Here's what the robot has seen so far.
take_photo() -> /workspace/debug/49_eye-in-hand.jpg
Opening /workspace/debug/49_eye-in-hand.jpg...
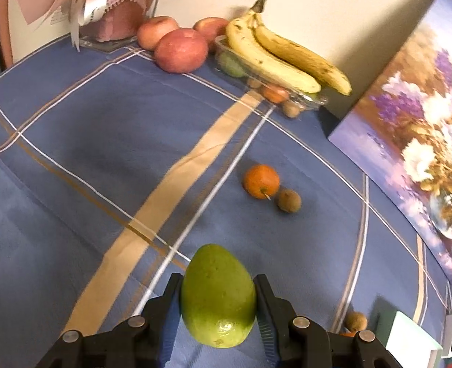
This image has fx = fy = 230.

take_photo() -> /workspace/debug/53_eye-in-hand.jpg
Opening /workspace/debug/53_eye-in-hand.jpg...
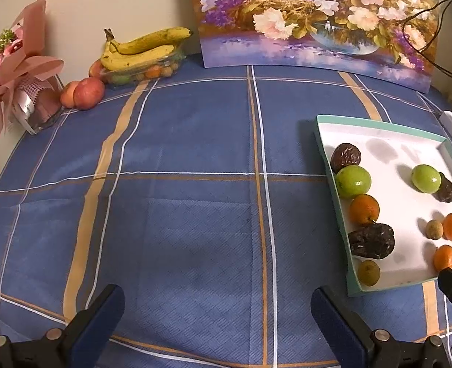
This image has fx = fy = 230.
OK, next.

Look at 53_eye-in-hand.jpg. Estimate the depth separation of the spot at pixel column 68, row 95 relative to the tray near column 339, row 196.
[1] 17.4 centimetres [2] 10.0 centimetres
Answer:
1
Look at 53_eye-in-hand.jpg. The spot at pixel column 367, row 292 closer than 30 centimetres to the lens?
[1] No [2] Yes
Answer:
2
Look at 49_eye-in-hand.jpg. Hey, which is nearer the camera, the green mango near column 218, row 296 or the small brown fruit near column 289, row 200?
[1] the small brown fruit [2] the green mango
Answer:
2
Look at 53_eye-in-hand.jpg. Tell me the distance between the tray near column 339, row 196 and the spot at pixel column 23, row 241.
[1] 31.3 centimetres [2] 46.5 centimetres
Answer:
2
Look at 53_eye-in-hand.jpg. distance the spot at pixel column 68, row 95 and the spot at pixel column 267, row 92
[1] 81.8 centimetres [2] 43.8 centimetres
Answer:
2
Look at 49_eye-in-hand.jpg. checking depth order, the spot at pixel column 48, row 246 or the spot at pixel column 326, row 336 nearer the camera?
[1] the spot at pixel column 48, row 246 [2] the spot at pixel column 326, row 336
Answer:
2
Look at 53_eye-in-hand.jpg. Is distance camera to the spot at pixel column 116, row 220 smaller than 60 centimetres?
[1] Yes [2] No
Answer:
1
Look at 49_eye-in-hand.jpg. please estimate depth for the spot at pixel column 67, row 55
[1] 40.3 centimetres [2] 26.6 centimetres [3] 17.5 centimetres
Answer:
2
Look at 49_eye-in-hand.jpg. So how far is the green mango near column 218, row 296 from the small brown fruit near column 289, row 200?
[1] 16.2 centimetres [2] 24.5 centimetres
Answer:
1
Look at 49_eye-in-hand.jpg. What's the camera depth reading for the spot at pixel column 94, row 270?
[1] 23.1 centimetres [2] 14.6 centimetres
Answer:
2
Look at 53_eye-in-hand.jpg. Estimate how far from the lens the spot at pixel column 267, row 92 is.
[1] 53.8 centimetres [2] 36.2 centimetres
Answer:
2
